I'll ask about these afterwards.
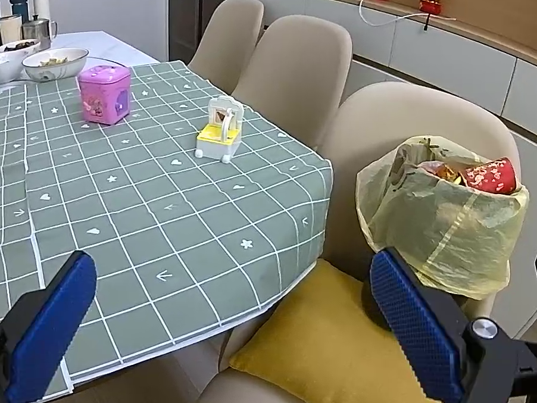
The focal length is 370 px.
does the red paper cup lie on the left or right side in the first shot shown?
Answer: right
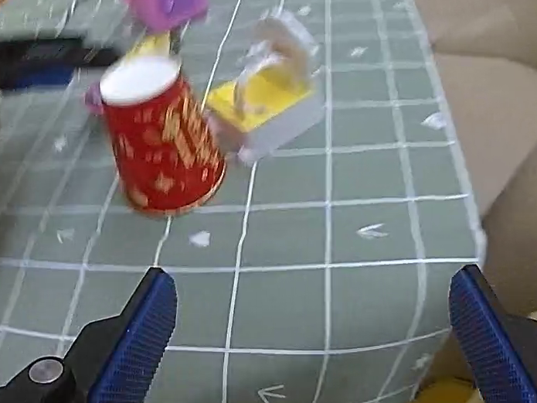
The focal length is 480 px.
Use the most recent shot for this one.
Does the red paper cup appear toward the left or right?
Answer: left
